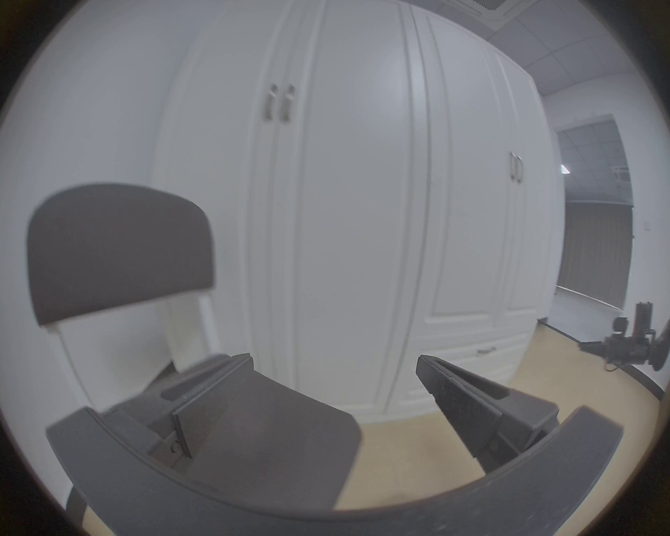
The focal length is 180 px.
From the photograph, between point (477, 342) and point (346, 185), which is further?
point (477, 342)

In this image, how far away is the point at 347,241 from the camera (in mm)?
433

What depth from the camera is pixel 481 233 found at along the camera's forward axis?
0.458 meters

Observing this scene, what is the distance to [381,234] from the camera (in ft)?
1.431

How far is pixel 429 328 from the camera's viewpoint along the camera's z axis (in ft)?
1.653

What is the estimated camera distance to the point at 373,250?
443 mm

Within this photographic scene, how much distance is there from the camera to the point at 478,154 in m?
0.407

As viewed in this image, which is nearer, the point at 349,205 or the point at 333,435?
the point at 333,435

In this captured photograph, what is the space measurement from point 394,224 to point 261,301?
1.287ft

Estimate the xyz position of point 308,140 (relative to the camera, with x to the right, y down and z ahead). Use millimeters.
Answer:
(-62, -308, 375)

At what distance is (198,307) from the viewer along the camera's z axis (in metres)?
0.353

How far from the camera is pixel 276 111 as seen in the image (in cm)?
35.0

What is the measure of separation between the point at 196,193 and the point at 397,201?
0.518m

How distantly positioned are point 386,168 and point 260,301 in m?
0.465

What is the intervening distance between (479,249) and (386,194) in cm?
35.0

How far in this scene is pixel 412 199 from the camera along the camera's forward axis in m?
0.423

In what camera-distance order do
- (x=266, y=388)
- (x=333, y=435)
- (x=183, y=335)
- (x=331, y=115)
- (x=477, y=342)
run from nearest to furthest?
(x=333, y=435) < (x=266, y=388) < (x=331, y=115) < (x=183, y=335) < (x=477, y=342)

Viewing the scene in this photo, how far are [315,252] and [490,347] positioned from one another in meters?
0.775

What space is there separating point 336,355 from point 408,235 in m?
0.388

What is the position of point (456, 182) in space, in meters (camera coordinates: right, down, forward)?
(0.347, -0.244, 0.422)

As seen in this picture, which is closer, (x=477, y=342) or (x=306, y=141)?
(x=306, y=141)

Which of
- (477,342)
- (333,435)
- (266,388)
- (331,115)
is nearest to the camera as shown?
(333,435)

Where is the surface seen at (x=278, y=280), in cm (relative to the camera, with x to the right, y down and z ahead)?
(-13.8, 3.0, 44.1)
